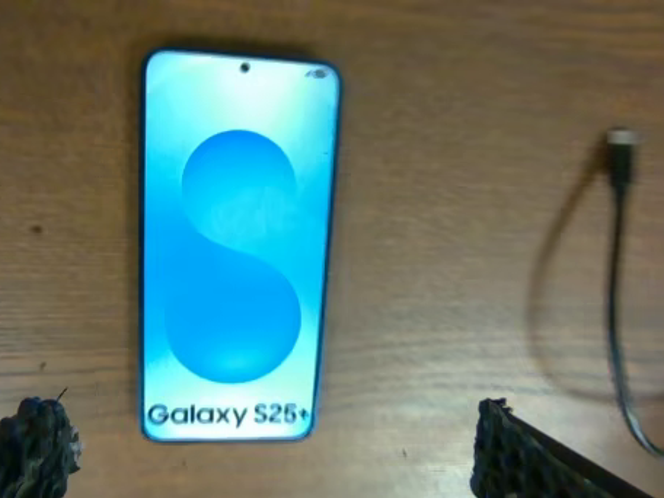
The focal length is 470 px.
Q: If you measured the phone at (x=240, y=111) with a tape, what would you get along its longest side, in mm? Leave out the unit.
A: 157
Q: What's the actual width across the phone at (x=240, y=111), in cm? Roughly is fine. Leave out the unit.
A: 7
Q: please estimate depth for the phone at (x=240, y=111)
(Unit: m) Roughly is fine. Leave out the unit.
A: 0.18
